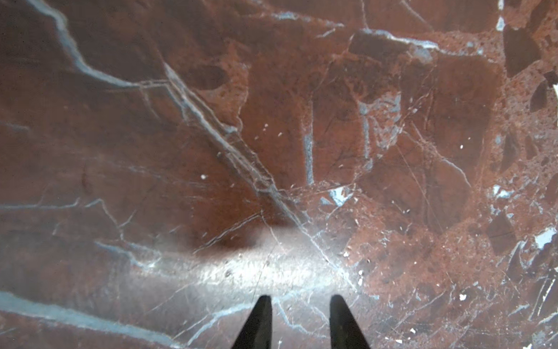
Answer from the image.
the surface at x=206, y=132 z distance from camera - 10.3 centimetres
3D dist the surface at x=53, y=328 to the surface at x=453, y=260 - 21.1 centimetres
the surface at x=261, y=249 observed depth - 11.9 centimetres
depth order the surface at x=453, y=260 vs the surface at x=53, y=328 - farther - The surface at x=453, y=260
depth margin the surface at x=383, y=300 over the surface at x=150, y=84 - 4.6 centimetres
